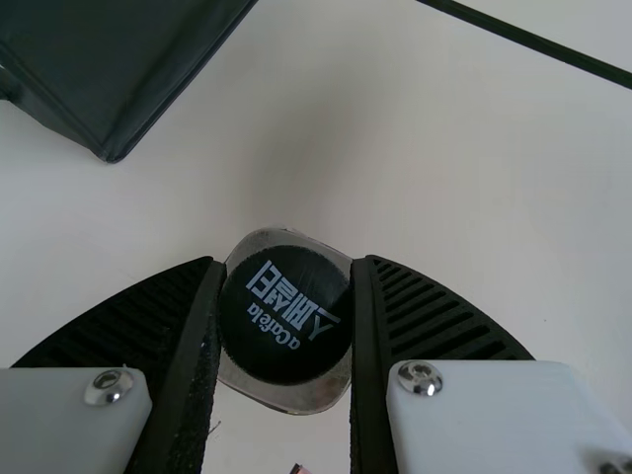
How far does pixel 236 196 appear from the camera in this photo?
29.7cm

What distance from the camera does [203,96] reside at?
326 millimetres

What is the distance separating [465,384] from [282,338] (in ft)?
0.17

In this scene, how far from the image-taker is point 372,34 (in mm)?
343

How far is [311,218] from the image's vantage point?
0.952ft

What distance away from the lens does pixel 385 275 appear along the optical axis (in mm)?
113

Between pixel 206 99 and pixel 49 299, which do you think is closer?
pixel 49 299

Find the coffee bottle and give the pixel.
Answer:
(286, 390)

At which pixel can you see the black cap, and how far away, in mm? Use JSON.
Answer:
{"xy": [284, 331], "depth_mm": 107}

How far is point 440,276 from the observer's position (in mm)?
275

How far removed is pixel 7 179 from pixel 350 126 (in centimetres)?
27.8

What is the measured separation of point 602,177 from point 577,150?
28mm

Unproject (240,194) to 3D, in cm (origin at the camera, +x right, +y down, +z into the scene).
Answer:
(-5.8, -2.9, 29.8)

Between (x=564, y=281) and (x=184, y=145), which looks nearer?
(x=564, y=281)

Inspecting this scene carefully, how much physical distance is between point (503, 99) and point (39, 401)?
1.162 feet

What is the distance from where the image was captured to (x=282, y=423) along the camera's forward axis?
24.7cm

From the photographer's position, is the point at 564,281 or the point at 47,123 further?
the point at 47,123

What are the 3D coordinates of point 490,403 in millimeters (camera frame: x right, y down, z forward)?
(29, 28, 63)

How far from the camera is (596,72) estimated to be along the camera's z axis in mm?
326
